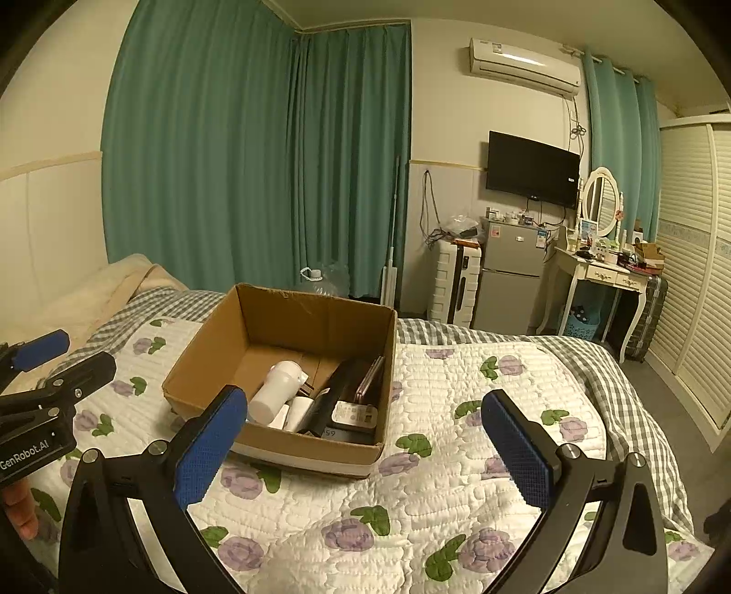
The distance from the camera to point (x=393, y=261) comes out to 2.20 metres.
The distance from the camera to point (x=318, y=199) comes out to 2.15 metres.
The distance from the camera to point (x=426, y=175) comes out to 1.86 metres.
The distance from the camera to point (x=282, y=108) comes out to 1.70 metres.
The distance from the camera to point (x=559, y=141) comes out to 1.45 metres.
The distance from the camera to point (x=505, y=171) comes out to 1.63 metres.
